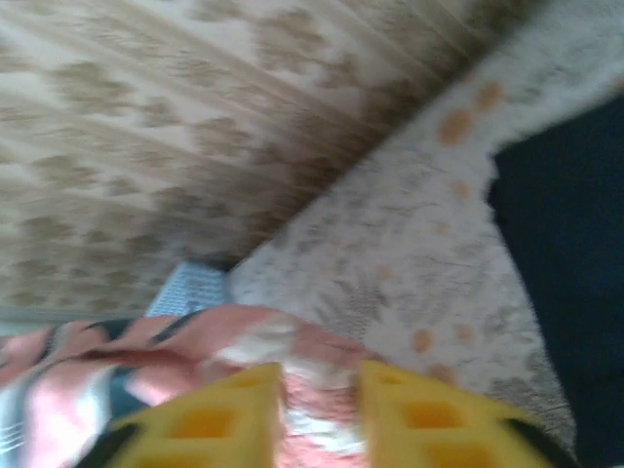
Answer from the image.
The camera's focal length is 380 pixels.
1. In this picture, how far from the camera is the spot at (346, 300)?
45.2 cm
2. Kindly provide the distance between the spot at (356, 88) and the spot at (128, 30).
22.1 cm
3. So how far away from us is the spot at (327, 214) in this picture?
51.3 cm
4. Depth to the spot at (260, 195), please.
55.0 cm
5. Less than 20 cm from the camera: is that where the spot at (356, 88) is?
no
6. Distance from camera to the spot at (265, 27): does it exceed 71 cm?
no
